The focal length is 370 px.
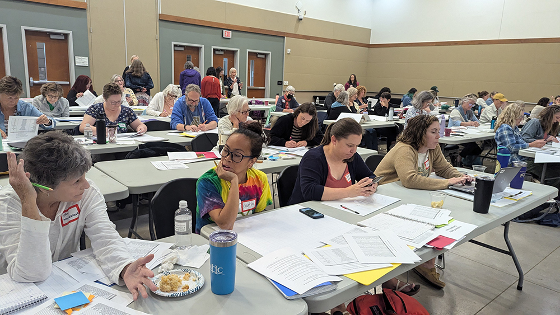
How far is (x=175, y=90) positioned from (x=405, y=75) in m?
9.86

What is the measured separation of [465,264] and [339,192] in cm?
164

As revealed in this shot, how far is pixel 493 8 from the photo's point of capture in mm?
11180

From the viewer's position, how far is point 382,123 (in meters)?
6.41

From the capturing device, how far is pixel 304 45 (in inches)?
496

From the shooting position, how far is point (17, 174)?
108 cm

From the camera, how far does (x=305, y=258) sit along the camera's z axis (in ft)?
4.51

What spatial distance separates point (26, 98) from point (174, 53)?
12.2 ft

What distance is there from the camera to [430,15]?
40.9ft

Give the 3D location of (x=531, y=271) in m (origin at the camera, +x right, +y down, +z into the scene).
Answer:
(2.05, 0.93, 3.00)

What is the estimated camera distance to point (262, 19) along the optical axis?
37.4ft

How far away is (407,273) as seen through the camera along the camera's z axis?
8.39 feet

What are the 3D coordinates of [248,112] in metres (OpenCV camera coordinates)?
(-0.35, -0.50, 4.11)

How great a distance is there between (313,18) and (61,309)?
41.9 ft

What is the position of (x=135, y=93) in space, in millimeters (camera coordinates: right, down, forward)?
(-3044, -1360, 7762)

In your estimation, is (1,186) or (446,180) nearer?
(1,186)

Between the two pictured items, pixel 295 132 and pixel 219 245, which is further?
pixel 295 132

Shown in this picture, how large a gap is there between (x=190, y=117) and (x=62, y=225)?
3.49 metres

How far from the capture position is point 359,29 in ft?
45.4

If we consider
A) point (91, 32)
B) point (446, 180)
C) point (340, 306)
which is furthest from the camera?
point (91, 32)

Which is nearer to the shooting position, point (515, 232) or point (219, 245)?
point (219, 245)

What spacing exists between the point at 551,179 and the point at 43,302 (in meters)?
5.07

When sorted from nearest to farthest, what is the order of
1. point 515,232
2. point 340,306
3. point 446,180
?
1. point 340,306
2. point 446,180
3. point 515,232
